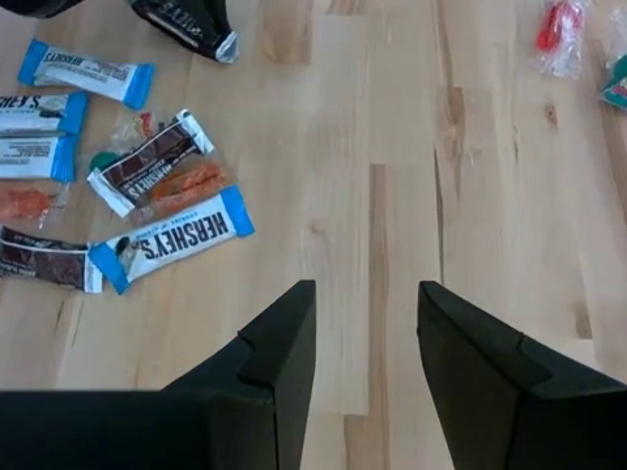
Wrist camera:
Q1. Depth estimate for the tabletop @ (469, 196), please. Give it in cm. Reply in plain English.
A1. The z-distance from the camera to the tabletop @ (469, 196) is 27.1 centimeters.

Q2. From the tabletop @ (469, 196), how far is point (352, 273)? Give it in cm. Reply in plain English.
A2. A straight line from the tabletop @ (469, 196) to point (352, 273) would be 9.2 centimeters long.

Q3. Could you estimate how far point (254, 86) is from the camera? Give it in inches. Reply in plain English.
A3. Point (254, 86) is at a depth of 12.1 inches.

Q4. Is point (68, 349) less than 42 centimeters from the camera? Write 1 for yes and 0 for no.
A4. 1

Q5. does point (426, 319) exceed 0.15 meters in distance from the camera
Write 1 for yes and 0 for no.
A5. 0

